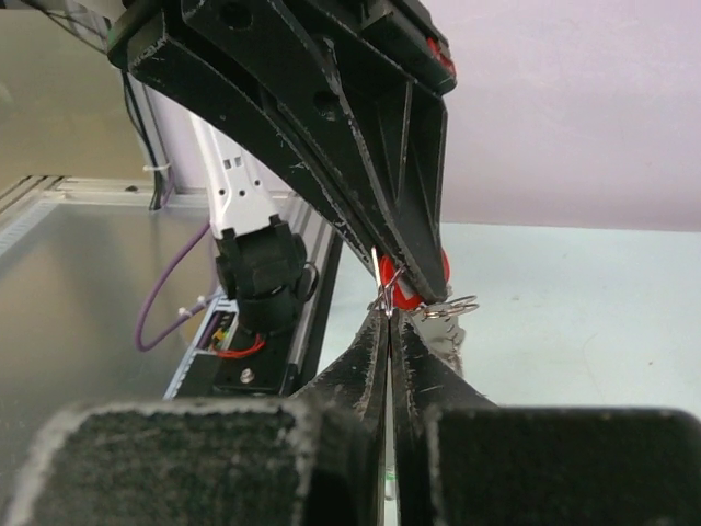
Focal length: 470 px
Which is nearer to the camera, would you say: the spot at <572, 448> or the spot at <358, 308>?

spot at <572, 448>

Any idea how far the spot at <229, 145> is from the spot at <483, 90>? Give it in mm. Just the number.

408

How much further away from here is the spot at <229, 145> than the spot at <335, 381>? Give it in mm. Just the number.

363

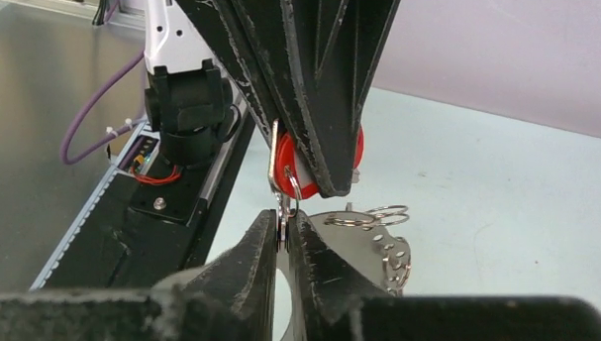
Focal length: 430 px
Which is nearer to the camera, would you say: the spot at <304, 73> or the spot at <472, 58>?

spot at <304, 73>

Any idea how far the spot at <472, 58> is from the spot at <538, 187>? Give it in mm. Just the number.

240

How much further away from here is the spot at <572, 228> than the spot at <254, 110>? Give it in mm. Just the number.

439

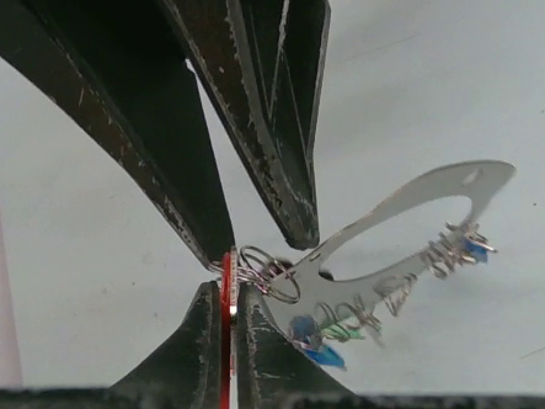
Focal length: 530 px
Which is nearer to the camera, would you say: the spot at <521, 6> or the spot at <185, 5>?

spot at <185, 5>

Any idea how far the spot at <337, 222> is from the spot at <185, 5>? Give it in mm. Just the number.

361

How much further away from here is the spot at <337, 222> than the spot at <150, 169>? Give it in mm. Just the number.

323

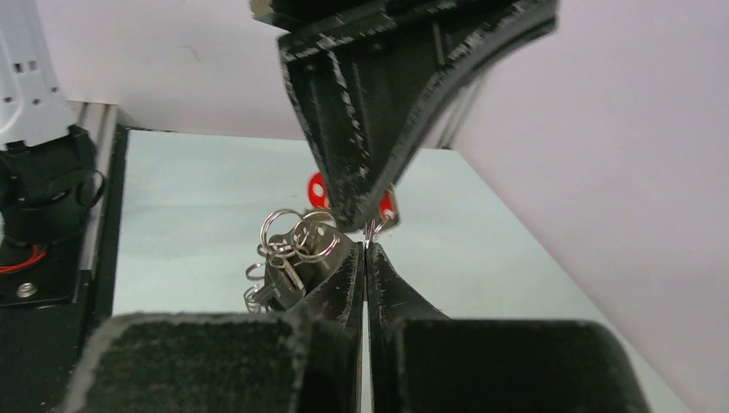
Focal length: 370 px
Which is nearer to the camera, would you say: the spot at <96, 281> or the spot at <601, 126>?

spot at <96, 281>

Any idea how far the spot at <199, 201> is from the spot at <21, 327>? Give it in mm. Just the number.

241

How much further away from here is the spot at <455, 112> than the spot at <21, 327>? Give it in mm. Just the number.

578

